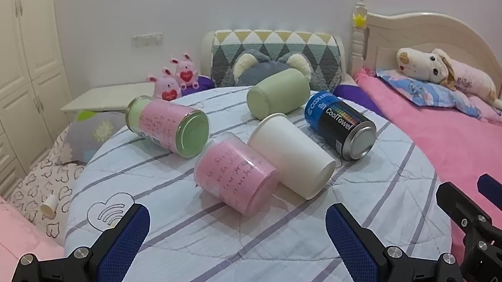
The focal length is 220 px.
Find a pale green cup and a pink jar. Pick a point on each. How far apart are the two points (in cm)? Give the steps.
Pale green cup: at (279, 96), depth ≈ 36.7 cm
Pink jar: at (236, 178), depth ≈ 19.9 cm
Gap in the image plane ≈ 13.1 cm
Depth gap = 36.7 − 19.9 = 16.8 cm
Distance = √(gap in the image plane² + depth gap²) = √(13.1² + 16.8²) = 21.3 cm
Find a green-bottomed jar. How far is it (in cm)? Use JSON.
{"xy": [169, 125], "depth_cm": 27.6}
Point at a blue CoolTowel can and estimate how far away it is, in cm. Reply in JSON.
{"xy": [340, 125], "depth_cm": 27.5}
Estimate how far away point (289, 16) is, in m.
1.067
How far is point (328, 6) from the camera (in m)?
0.988
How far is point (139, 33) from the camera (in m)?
1.239
